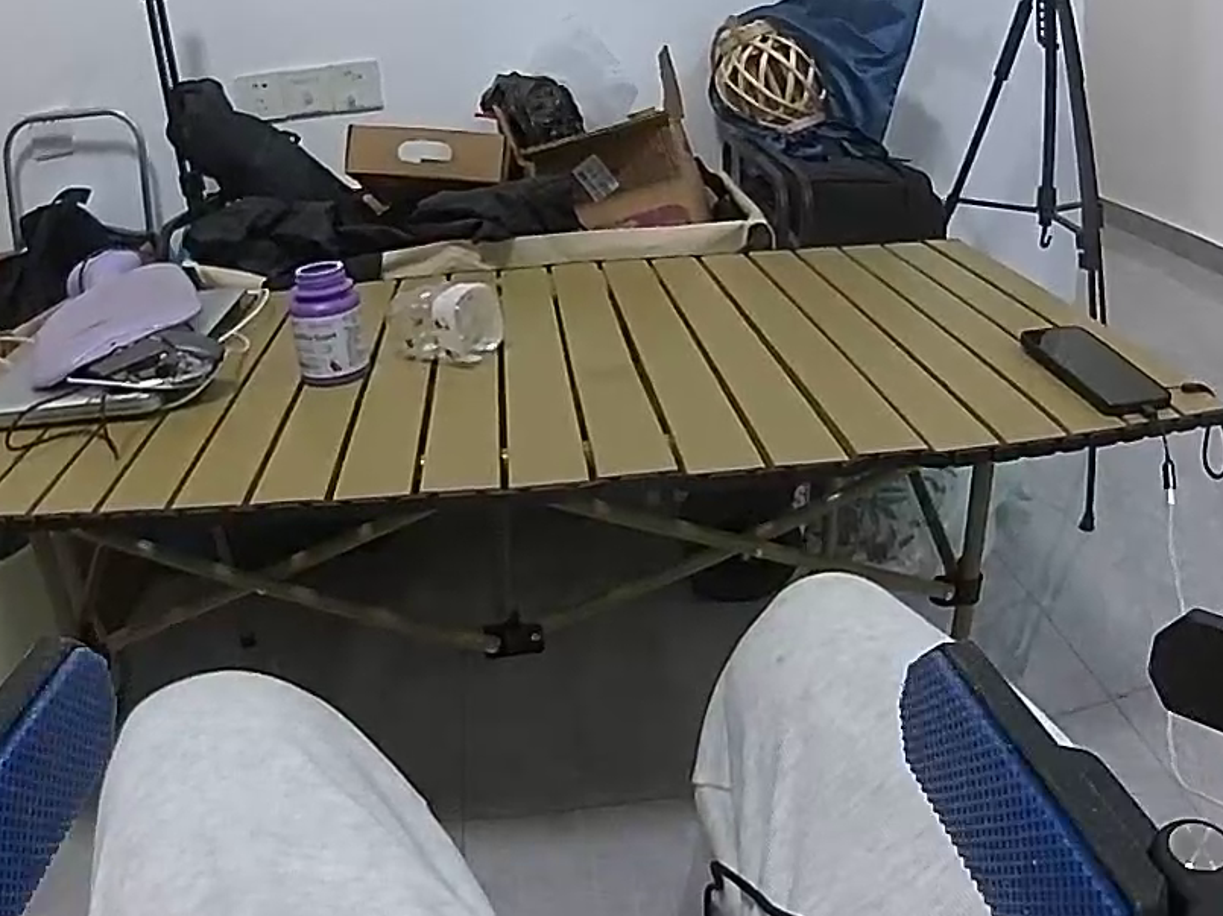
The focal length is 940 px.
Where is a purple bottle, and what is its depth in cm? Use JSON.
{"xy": [325, 322], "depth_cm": 76.1}
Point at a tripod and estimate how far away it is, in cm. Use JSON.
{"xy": [1049, 91], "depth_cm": 127.1}
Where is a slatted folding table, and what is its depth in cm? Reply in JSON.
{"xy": [740, 380], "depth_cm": 71.6}
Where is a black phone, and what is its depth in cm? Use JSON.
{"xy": [1094, 368], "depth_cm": 64.2}
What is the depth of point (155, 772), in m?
0.33
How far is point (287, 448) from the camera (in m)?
0.68
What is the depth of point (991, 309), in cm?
80.9
